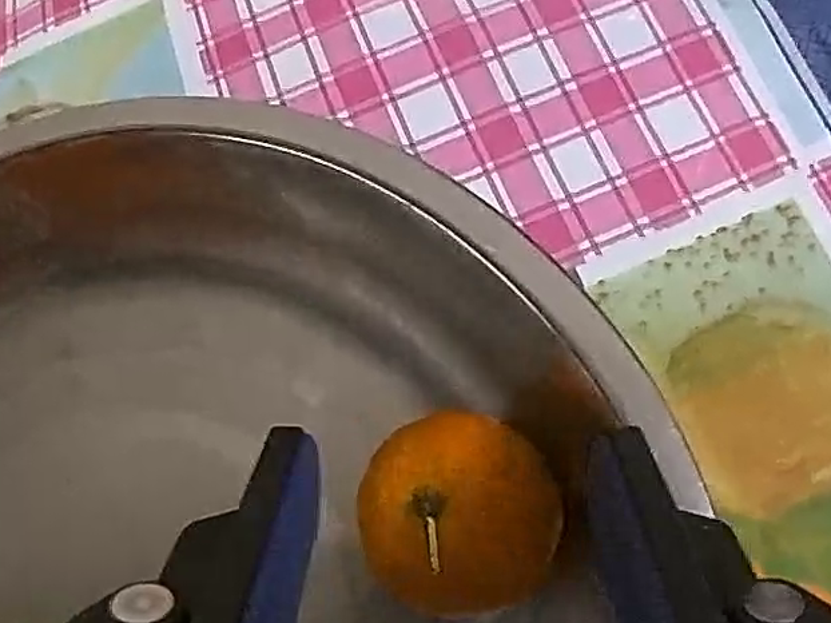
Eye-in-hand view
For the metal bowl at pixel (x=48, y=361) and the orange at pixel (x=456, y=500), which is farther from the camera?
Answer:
Farther: the metal bowl
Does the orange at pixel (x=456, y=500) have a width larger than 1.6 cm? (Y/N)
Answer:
Y.
